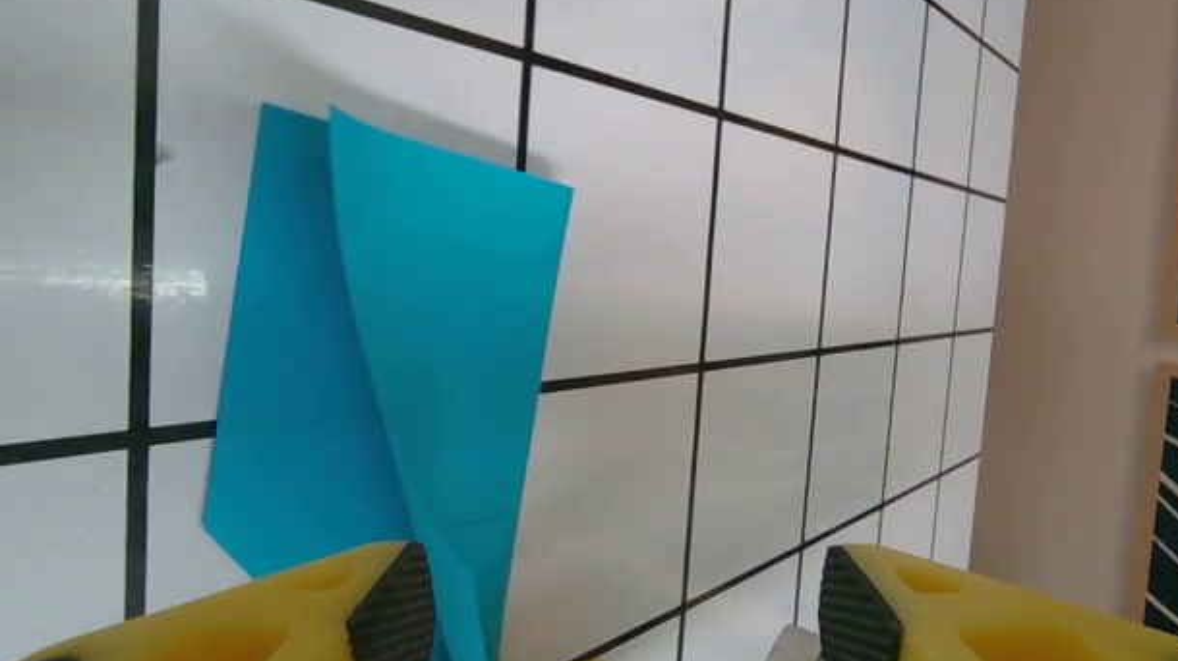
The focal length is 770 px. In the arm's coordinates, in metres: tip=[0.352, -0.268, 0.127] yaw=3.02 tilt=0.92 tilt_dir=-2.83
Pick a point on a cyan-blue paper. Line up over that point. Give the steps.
Cyan-blue paper: pixel (397, 275)
Where the gripper would land: (222, 414)
Gap right in the picture ~ 0.044 m
Gap up in the picture ~ 0.029 m
Picture right, in the arm's axes = (cos(yaw), sin(yaw)) = (cos(3.02), sin(3.02)) = (-0.993, 0.121)
Picture up, in the arm's axes = (-sin(yaw), cos(yaw)) = (-0.121, -0.993)
Move = gap right * picture right + gap up * picture up = 0.044 * (-0.993, 0.121) + 0.029 * (-0.121, -0.993) = (-0.047, -0.023) m
Target = tip + move = (0.352, -0.268) + (-0.047, -0.023) = (0.305, -0.291) m
Distance to move = sqrt((-0.047)**2 + (-0.023)**2) = 0.052 m
Lined up before the move (within 0.02 m)? 0.052 >= 0.02, so no
